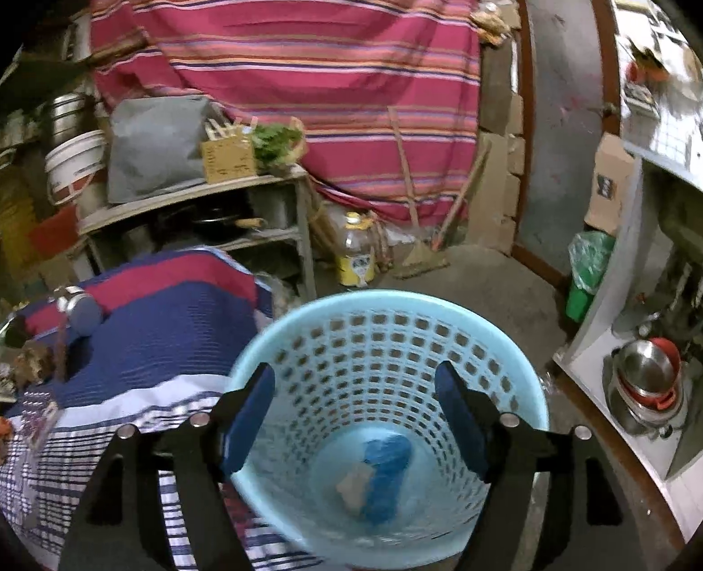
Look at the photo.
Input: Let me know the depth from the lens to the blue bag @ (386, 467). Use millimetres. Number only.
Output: 307
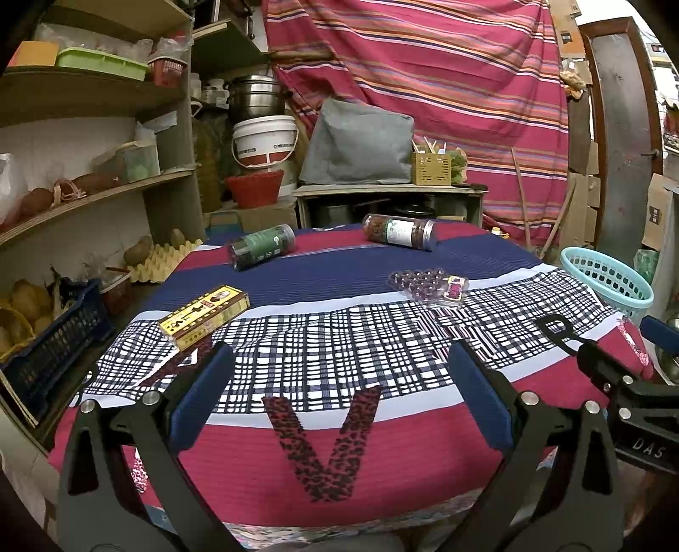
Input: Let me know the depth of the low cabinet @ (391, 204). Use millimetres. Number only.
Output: 1090
